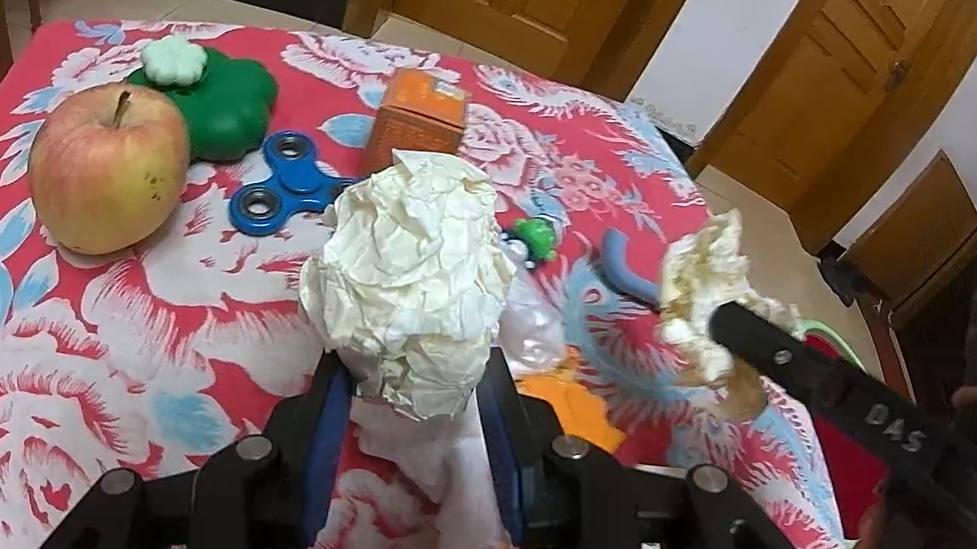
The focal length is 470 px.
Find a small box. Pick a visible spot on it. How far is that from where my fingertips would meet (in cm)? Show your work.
Where the fingertips would meet: pixel (418, 361), depth ≈ 13.1 cm
Small box: pixel (422, 114), depth ≈ 22.0 cm
Ahead = object depth − fingertip depth = 22.0 − 13.1 = 8.9 cm
Right of the fingertips ≈ 0.2 cm
Down from the fingertips ≈ -9.5 cm
Straight-line distance = √(ahead² + right² + down²) = √(8.9² + 0.2² + (-9.5)²) = 13.0 cm
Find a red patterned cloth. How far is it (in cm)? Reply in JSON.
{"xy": [101, 369], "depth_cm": 14.6}
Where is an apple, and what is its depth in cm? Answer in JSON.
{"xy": [109, 155], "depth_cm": 14.0}
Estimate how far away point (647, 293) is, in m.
0.24
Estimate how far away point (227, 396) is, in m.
0.16
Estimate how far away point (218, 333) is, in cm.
17.3
